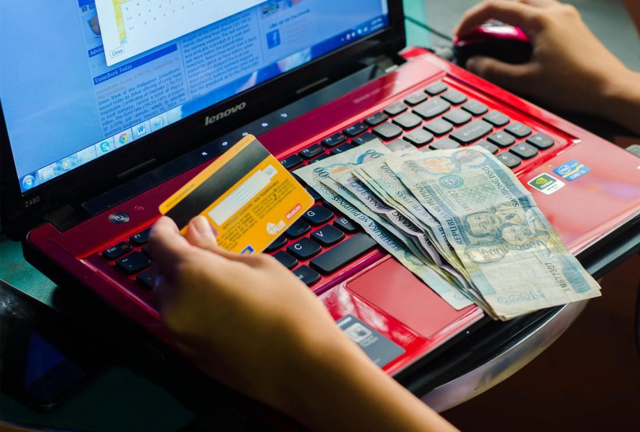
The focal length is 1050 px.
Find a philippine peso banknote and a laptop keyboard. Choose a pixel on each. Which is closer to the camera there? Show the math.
Philippine peso banknote: pixel (496, 229), depth ≈ 66.6 cm
Laptop keyboard: pixel (392, 123), depth ≈ 76.9 cm
Comparison: 66.6 < 76.9
Answer: philippine peso banknote
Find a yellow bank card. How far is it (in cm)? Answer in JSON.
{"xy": [242, 197], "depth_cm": 63.4}
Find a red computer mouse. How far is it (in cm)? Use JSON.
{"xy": [494, 43], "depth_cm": 88.5}
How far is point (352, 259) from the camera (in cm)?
64.6
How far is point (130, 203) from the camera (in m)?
0.690
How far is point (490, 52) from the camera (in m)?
0.887
